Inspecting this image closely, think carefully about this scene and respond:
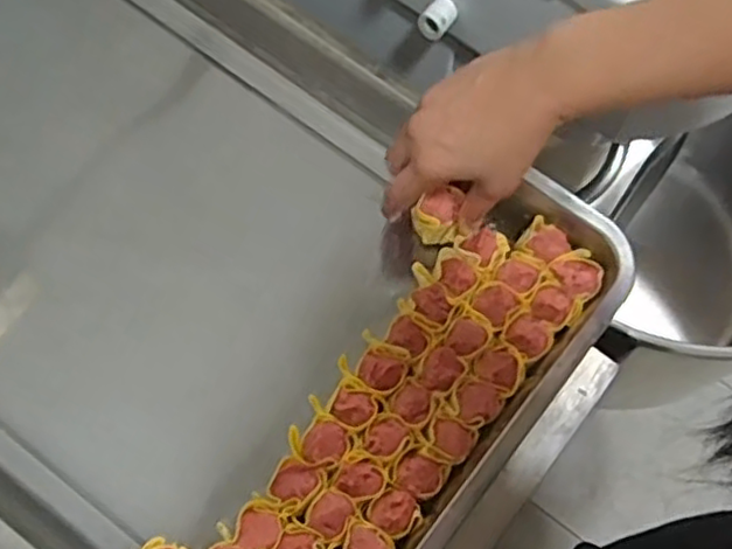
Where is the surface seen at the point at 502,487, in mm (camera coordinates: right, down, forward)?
(90, 142, 470)

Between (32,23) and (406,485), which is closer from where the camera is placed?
(406,485)

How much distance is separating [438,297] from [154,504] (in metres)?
0.227

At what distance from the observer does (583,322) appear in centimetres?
49.2

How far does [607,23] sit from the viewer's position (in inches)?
15.21

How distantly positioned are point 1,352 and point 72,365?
0.048m

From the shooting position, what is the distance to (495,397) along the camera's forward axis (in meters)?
0.463

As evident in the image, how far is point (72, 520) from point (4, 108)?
1.068 feet

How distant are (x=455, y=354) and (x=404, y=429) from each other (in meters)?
0.060

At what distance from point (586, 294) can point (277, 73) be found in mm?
281

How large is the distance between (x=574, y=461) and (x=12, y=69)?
1040 mm

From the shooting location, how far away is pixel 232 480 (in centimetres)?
47.0

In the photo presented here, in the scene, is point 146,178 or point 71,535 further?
point 146,178

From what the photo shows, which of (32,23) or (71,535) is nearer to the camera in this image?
(71,535)

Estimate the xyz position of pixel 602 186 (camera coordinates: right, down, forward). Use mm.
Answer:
(287, -97, 928)

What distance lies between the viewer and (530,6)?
59.9 centimetres

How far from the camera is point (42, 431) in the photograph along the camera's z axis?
0.479 meters

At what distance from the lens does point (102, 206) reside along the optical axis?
0.564 metres

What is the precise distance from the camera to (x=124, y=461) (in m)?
0.475

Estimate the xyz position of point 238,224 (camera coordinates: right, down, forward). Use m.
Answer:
(-0.094, -0.031, 0.561)

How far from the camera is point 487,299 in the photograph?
0.491m
